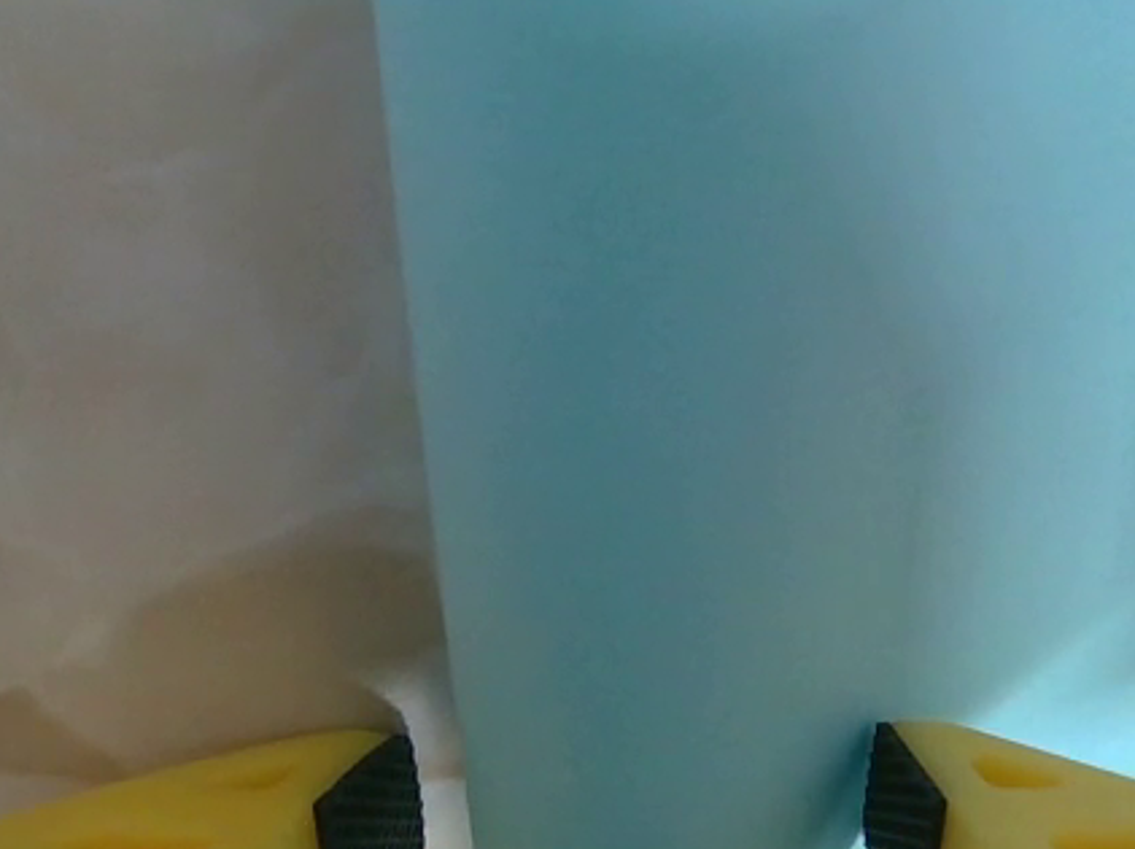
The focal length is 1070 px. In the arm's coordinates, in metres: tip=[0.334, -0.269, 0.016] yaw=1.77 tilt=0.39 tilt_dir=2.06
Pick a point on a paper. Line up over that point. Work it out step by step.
Paper: at (855, 211)
Spot straight below the gripper: (622, 754)
Gap right in the image: about 0.020 m
Gap up in the image: about 0.048 m
Image right, in the arm's axes = (cos(yaw), sin(yaw)) = (cos(1.77), sin(1.77)) = (-0.198, 0.980)
Image up, in the arm's axes = (-sin(yaw), cos(yaw)) = (-0.980, -0.198)
Move = gap right * image right + gap up * image up = 0.020 * (-0.198, 0.980) + 0.048 * (-0.980, -0.198) = (-0.051, 0.010) m
New position = tip + move = (0.334, -0.269) + (-0.051, 0.010) = (0.283, -0.259) m
Length of the move = sqrt((-0.051)^2 + 0.010^2) = 0.052 m
Lined up already (within 0.02 m)? 0.052 >= 0.02, so no
